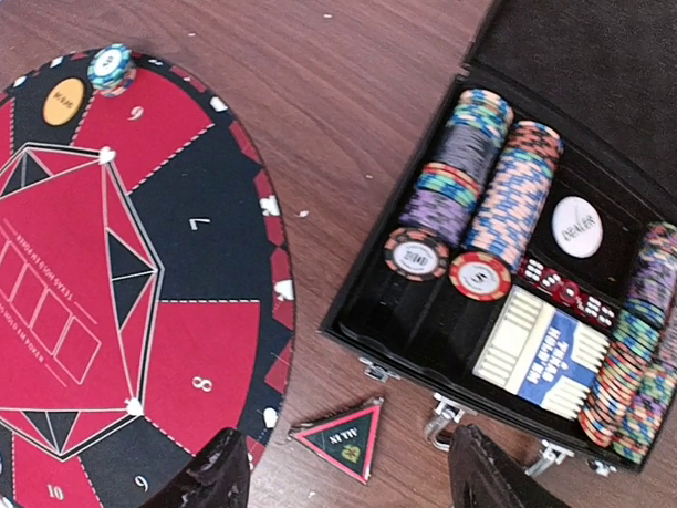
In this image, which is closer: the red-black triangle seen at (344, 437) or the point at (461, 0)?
red-black triangle seen at (344, 437)
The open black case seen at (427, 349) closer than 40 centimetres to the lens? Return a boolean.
true
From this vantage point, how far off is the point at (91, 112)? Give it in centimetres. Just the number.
27.0
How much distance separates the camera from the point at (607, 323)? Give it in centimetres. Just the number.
22.8
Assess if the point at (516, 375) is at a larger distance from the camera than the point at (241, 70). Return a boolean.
false
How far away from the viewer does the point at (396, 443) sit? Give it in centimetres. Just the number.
24.2
